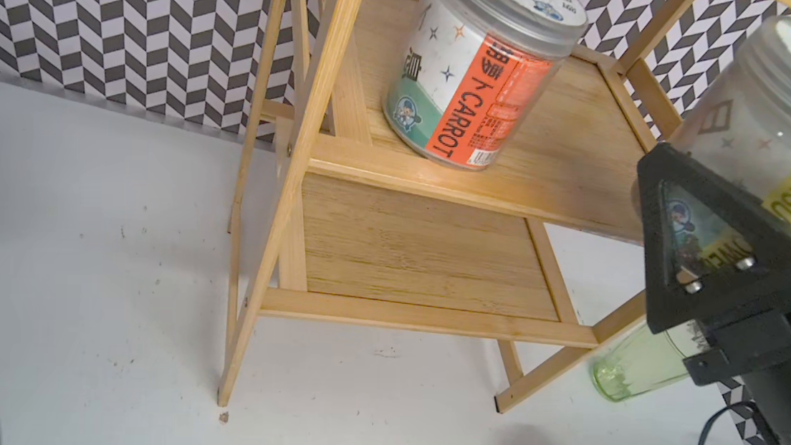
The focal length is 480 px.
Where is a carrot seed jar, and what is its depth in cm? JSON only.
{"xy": [501, 20], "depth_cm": 22.4}
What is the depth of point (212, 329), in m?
0.510
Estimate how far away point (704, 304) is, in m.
0.213
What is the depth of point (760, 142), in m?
0.208
